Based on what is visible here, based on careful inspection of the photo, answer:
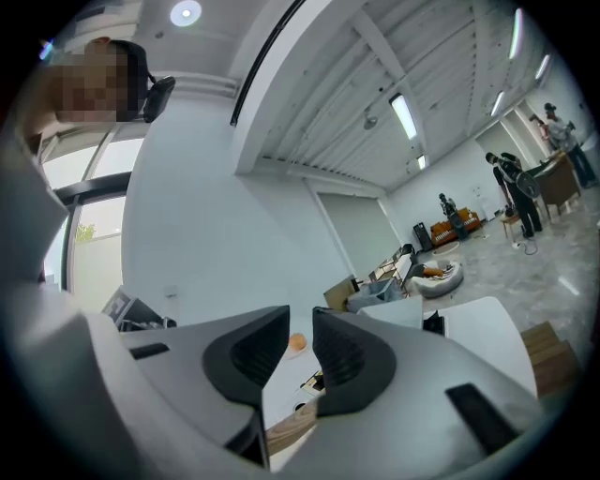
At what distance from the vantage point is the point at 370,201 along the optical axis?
171.34 inches

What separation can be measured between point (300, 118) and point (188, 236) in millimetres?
1756

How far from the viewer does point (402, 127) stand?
77.37 inches

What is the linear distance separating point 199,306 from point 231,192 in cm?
115.4

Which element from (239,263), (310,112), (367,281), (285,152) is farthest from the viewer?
(367,281)

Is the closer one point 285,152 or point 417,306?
point 417,306

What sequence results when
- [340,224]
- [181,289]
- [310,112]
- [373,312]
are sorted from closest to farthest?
[373,312] < [181,289] < [310,112] < [340,224]

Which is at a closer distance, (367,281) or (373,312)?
(373,312)

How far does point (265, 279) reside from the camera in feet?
4.09

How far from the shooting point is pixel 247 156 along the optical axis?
1381 mm

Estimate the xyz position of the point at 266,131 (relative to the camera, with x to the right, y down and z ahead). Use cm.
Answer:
(-34.2, -104.1, 118.0)

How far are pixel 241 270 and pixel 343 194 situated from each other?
2.97 meters

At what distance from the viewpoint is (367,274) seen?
8.252 feet

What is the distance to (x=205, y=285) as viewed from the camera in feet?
3.12

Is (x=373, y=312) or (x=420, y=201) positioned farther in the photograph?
(x=420, y=201)

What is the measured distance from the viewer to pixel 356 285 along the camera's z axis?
1688 millimetres

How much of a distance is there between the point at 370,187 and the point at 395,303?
14.541 feet

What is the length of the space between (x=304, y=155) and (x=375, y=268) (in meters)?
2.58

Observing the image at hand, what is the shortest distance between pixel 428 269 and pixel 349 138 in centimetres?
270.4

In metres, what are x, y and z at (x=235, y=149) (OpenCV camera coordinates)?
(-0.767, -1.028, 1.409)

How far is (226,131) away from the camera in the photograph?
179.5 centimetres

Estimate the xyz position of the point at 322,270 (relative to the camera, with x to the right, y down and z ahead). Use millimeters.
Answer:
(246, 396, 1654)

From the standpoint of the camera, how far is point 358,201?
3.75 metres
